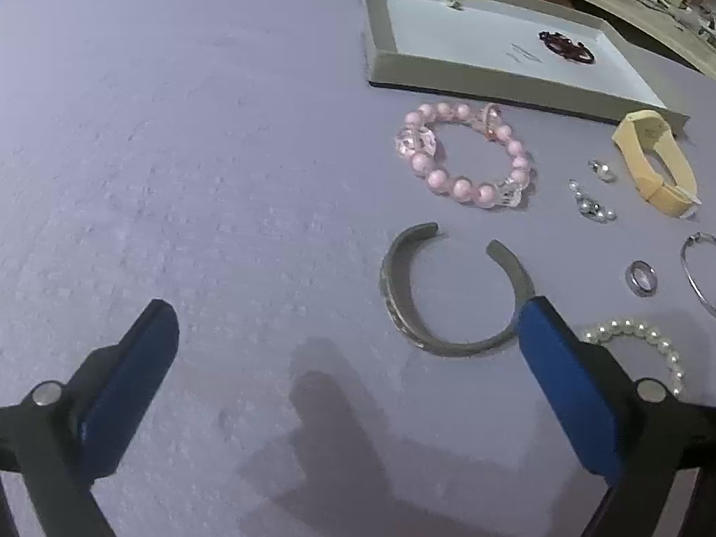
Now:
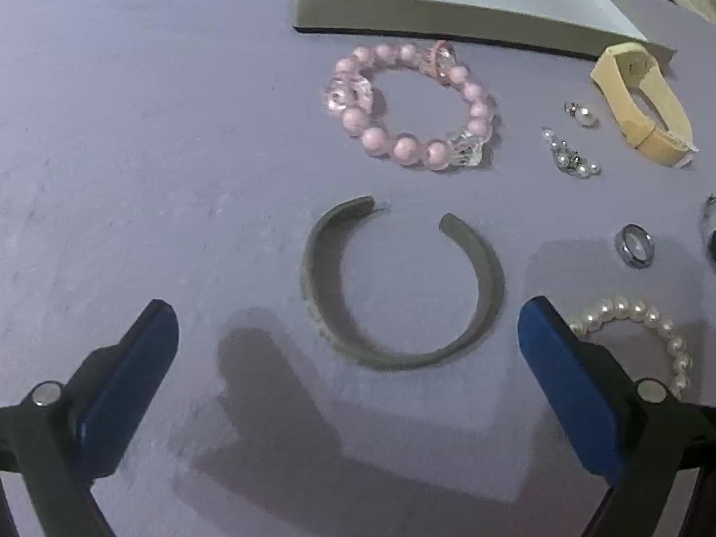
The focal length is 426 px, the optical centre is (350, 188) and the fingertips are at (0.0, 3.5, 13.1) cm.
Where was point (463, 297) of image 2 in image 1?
[502, 307]
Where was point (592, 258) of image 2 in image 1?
[606, 285]
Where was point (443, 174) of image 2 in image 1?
[490, 211]
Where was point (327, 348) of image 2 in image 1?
[399, 336]
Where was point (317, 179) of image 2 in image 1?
[391, 208]
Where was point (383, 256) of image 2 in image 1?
[443, 271]
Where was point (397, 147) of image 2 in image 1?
[456, 187]
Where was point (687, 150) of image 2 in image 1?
[691, 203]
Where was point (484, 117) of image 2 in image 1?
[523, 168]
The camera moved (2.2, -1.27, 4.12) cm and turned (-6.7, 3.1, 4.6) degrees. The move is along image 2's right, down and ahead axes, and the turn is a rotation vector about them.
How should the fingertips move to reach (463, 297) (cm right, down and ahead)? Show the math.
Same point in image 1: (502, 307)
Lens distortion: large, but it mostly cancels out here
With the camera's turn undone = (502, 307) rotated by (6.7, -3.1, -4.6) degrees = (480, 242)
Parallax in y = 242 - 297 = -55 px
Pixels from centre = 242 - 188 = 54 px
Depth = (focal length · move down - pixels from centre · move ahead) / parallax = (426 · (-1.27) - 54 · 4.12) / (-55) = (-541.02 - 222.48) / (-55) = -763.5 / (-55) = 13.9 cm
Right of the camera ≈ 3.9 cm
Down from the camera ≈ 3.7 cm
Offset = (right, down, depth) - fingertips = (3.9, 3.7, 13.9) - (0.0, 3.5, 13.1) = (3.9, 0.2, 0.8) cm
Between the fingers? maybe
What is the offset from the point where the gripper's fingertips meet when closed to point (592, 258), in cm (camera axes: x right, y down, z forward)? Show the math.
Same point in image 1: (606, 285)
Lens distortion: too large to triangulate
Estimated depth ≈ 16.2 cm
Right of the camera ≈ 10.6 cm
Down from the camera ≈ 3.0 cm
Offset = (right, down, depth) - fingertips = (10.6, 3.0, 16.2) - (0.0, 3.5, 13.1) = (10.6, -0.5, 3.1) cm
Between the fingers? no
